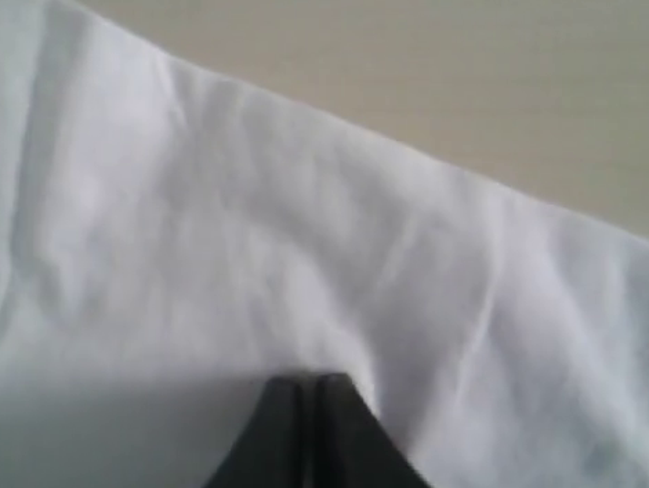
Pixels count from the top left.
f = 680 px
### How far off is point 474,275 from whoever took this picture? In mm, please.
Roughly 122 millimetres

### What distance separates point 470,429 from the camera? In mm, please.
Roughly 123 millimetres

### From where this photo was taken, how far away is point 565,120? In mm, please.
Roughly 129 millimetres

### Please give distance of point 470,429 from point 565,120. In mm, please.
Roughly 60 millimetres

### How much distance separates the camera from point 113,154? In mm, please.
Roughly 123 millimetres

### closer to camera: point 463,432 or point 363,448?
Point 363,448

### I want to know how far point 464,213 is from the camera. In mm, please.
Roughly 123 millimetres

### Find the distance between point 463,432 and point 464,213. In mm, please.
Roughly 39 millimetres

